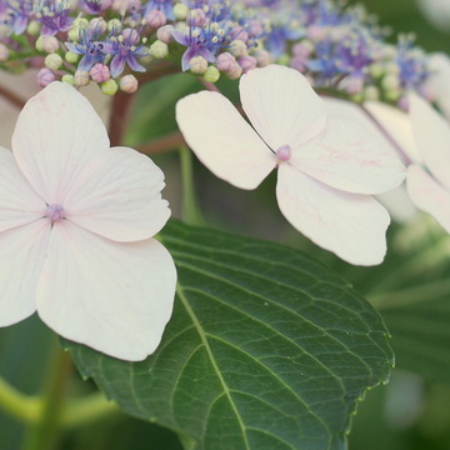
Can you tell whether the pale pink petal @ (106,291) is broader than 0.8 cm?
Yes.

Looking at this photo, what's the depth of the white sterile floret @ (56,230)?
Approx. 23.2 cm.

